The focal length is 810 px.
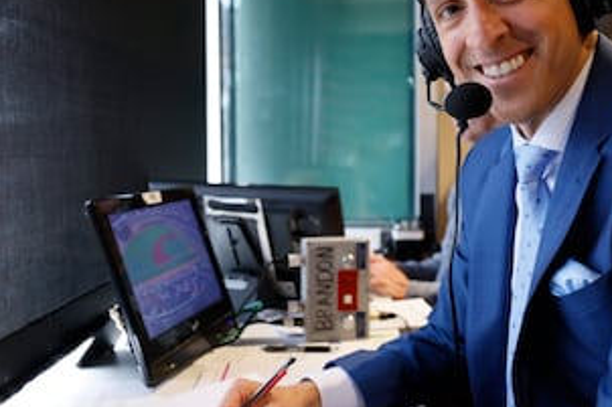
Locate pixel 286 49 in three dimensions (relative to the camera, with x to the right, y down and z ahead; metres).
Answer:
(-0.08, -0.68, 3.55)

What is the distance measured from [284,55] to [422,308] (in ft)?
5.80

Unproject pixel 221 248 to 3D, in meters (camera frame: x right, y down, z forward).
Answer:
(-0.24, 0.13, 2.29)

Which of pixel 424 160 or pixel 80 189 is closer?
pixel 80 189

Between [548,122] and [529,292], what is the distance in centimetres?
26

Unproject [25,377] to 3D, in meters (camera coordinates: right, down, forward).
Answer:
(-0.49, 0.31, 1.41)

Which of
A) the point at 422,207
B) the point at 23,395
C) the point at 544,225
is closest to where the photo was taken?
the point at 544,225

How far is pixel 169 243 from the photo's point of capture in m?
1.57

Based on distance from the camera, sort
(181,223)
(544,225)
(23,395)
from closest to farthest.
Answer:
(544,225) < (23,395) < (181,223)

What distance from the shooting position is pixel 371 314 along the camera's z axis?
1.97 metres

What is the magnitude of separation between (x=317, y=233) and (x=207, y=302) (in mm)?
469

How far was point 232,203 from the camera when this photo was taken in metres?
2.11

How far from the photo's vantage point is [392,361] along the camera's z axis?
50.8 inches

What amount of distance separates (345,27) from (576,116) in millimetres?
2530

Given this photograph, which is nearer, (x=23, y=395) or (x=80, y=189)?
(x=23, y=395)

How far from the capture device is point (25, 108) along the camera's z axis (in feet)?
4.94

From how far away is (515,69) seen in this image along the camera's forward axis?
1.12 metres

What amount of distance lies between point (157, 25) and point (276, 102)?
1177 mm

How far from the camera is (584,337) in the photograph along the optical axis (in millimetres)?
1032

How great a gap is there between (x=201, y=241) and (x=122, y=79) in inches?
23.5

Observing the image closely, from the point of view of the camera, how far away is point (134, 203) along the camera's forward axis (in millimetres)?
1471

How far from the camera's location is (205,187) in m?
2.20

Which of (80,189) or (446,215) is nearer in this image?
(80,189)
